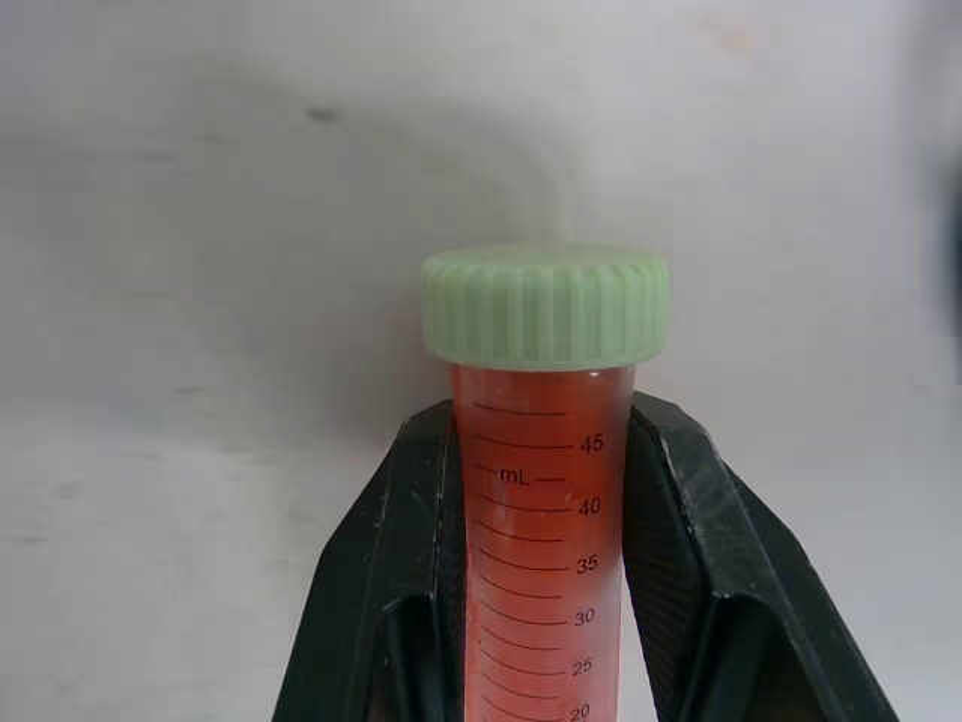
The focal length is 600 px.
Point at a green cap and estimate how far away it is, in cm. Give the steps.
Location: (522, 307)
Edges: (423, 307), (668, 307)
Apparent size = 668 - 423 = 245 px
Physical size ~ 3.2 cm
Distance from the camera = focal length * physical size / apparent size = 600 * 3.2 / 245 = 7.8 cm
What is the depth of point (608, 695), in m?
0.096
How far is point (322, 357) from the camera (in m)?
0.096
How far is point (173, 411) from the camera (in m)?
0.097
